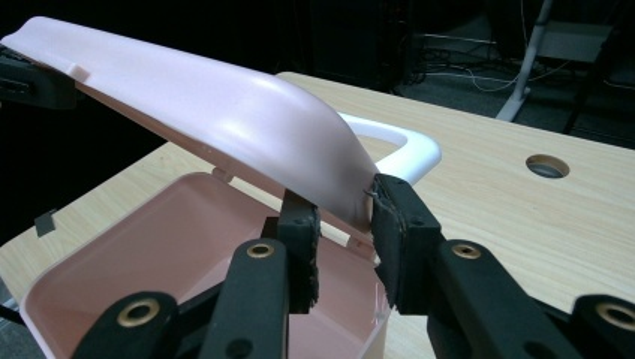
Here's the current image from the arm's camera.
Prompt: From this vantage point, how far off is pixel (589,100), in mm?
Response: 1588 mm

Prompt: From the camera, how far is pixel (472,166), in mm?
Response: 443 mm

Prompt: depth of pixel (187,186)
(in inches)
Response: 11.7 in

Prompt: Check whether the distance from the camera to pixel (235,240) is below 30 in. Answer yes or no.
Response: yes

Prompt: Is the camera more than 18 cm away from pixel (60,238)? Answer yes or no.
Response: yes

